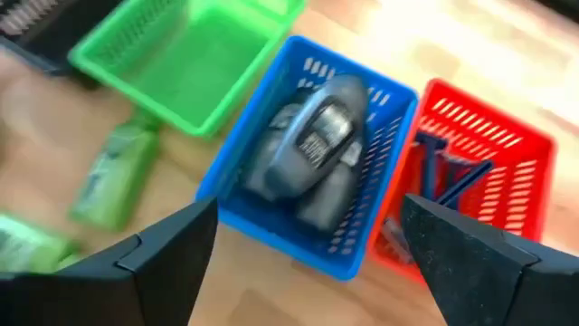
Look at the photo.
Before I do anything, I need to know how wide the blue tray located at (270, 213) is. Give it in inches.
4 in or so.

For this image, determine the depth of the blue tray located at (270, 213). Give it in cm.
It's roughly 22 cm from the lens.

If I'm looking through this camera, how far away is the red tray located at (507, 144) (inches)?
I'd say 10 in.

